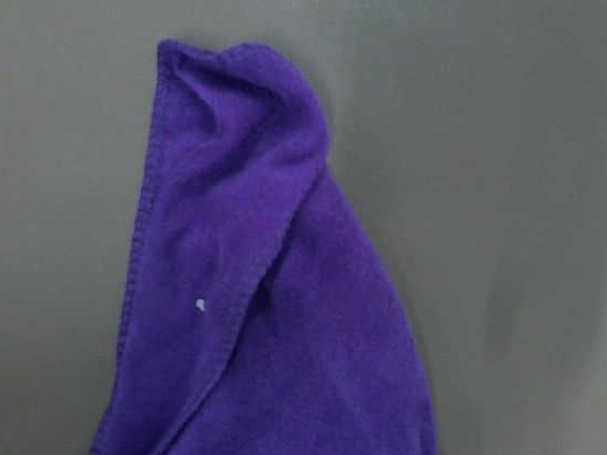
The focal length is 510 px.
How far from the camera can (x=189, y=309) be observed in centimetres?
19.5

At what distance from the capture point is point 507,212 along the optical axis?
0.199 meters

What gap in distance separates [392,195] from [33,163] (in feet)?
0.464

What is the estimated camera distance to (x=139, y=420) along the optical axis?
0.192 meters

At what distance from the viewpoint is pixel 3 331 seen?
199mm

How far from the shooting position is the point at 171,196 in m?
0.191

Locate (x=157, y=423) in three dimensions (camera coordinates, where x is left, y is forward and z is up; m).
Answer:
(0.056, 0.192, -0.075)

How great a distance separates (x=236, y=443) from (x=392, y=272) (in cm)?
8.8

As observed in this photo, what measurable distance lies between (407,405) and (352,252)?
2.31 inches

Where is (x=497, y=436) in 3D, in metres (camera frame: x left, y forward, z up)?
(-0.076, 0.197, -0.082)

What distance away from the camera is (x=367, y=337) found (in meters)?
0.185

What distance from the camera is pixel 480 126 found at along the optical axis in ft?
0.652

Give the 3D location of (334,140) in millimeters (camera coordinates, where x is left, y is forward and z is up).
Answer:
(-12, 200, 34)

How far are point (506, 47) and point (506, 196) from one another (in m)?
0.058

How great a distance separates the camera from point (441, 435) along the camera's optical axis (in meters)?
0.197

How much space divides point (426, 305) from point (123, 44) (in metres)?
0.157

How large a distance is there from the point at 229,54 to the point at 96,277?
10.0cm

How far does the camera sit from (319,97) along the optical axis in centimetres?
20.0
